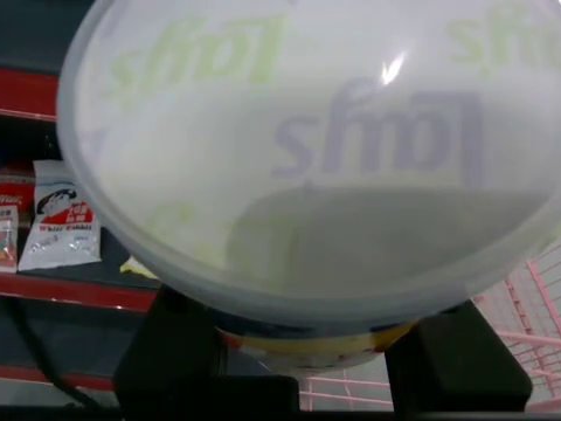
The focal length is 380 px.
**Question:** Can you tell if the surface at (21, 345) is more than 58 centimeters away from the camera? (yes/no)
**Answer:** yes

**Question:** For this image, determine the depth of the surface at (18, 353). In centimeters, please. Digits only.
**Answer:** 93.9

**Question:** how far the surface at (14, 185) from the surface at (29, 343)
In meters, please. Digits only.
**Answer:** 0.472

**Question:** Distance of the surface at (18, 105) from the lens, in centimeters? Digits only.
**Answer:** 34.4

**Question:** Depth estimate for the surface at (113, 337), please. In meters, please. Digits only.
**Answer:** 0.992

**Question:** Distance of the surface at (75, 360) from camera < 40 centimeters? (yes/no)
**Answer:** no

